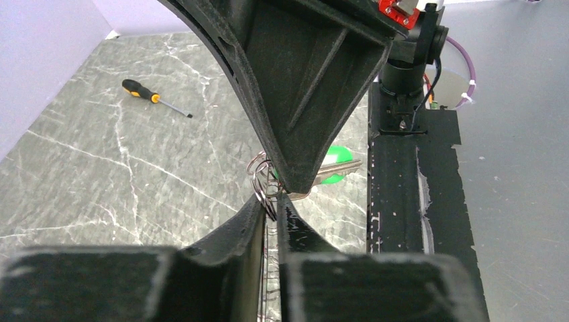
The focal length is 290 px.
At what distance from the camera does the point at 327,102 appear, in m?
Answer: 0.130m.
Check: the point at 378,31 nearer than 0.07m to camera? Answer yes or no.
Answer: No.
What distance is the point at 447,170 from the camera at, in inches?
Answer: 15.2in.
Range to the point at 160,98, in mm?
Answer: 590mm.
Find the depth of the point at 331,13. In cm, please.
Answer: 10.1cm.
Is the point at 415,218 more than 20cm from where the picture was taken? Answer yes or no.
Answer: Yes.
